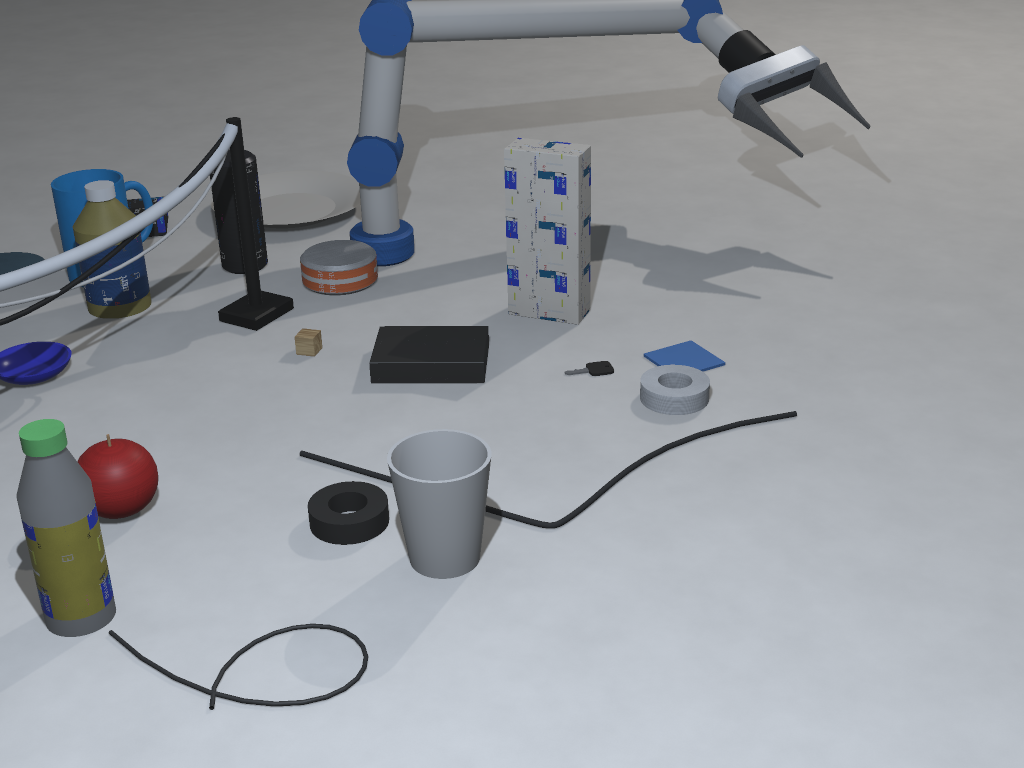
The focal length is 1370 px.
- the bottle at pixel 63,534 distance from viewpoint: 0.95 meters
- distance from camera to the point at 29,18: 2.75 meters
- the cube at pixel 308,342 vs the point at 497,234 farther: the point at 497,234
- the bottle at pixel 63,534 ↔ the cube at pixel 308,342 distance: 0.46 meters
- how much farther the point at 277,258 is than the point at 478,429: 0.37 meters
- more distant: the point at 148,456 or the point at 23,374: the point at 23,374
